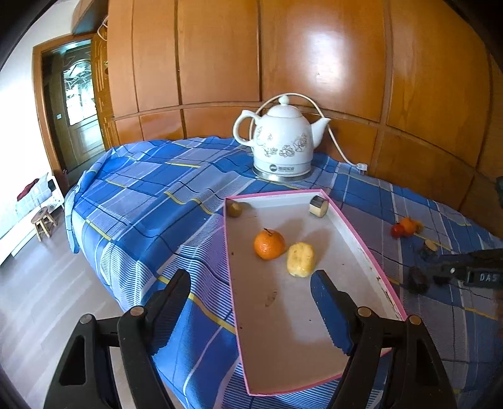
Query: Please give distance of the white kettle near (283, 141) from the cut block near (318, 206).
Result: 169 millimetres.
Query: Which one is less deep in the scene, the cut block or the pink-rimmed tray?
Result: The pink-rimmed tray.
Query: Estimate the distance from the camera to the white kettle.
Result: 389 millimetres.
Query: Grasp planning: width of the yellow peeled chunk?
Result: 36 millimetres.
Query: Not the pixel distance, the real one: how far is the brown fruit near (234, 209) from the tangerine near (269, 245)?
Result: 105 millimetres.
